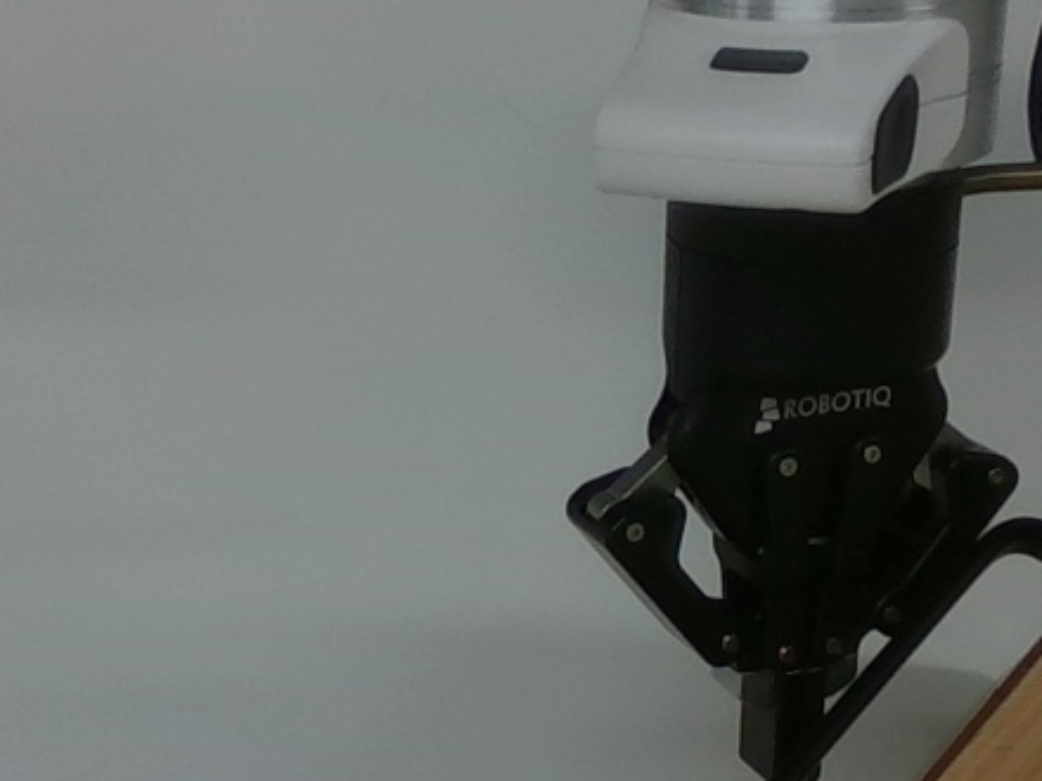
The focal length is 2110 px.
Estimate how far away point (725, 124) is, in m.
0.466
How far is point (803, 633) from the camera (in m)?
0.580
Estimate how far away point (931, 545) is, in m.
0.584
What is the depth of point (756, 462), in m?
0.558
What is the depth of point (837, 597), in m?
0.580
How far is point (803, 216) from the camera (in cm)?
51.6
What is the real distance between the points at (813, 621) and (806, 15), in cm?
17.9
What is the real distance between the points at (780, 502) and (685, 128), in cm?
12.6
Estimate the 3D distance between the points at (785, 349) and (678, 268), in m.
0.039
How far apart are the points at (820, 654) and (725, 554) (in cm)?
3.8
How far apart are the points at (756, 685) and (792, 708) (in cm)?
1.2
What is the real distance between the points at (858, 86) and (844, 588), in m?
0.163
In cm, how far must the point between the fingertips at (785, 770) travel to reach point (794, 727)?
2.3
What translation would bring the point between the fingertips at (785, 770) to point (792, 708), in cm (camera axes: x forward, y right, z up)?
-2.0, -0.2, 2.0
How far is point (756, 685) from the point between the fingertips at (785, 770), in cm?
3.6
